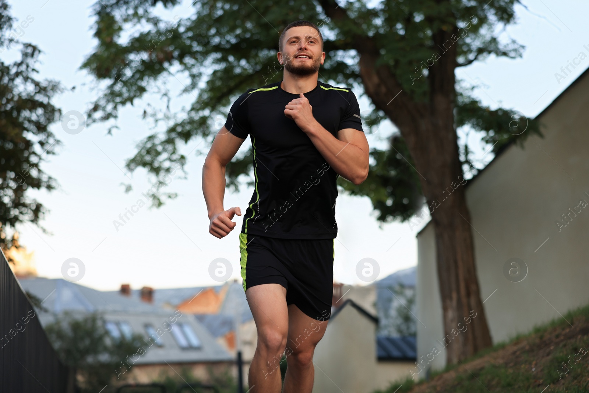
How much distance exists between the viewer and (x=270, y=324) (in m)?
2.79

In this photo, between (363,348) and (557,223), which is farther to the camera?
(363,348)

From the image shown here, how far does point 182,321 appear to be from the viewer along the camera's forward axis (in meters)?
53.4

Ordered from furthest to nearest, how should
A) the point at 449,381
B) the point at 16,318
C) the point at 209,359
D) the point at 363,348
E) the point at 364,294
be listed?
the point at 209,359
the point at 364,294
the point at 363,348
the point at 449,381
the point at 16,318

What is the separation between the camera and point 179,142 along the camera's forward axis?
11.5 meters

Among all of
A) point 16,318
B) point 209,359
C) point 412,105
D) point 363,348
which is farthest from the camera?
point 209,359

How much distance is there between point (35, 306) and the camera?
32.9 ft

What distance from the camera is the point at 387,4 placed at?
28.7 feet

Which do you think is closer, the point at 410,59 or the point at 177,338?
the point at 410,59

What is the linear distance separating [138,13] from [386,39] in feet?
15.4

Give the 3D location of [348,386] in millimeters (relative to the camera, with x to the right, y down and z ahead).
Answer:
(1377, 4861, 14773)

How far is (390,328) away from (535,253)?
29270 mm

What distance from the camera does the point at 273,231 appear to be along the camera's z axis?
307cm

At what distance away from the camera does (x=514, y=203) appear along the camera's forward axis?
10.2 m

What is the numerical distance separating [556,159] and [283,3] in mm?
4738

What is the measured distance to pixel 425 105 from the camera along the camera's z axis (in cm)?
951

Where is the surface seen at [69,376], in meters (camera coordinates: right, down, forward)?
(-4.87, 3.89, 12.50)

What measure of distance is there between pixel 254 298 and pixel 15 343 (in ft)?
7.81

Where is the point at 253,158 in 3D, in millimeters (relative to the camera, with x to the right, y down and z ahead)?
(-229, -213, 3250)

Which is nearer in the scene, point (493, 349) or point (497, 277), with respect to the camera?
point (493, 349)

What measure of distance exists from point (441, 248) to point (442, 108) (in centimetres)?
226

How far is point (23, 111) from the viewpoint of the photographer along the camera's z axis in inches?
396

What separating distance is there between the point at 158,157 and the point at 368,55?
481cm
